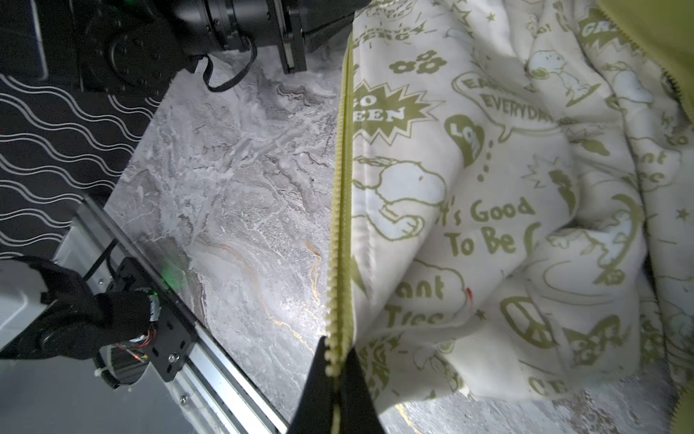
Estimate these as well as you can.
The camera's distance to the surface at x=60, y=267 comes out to 0.278 metres.
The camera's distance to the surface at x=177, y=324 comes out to 0.338 metres.
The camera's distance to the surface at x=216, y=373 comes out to 0.314 metres.
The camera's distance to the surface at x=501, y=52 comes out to 0.195 metres.
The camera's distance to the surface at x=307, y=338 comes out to 0.284 metres.
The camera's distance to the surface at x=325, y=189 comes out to 0.314 metres.
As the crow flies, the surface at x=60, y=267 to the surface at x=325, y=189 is 0.317 metres.
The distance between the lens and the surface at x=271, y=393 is 0.286 metres.
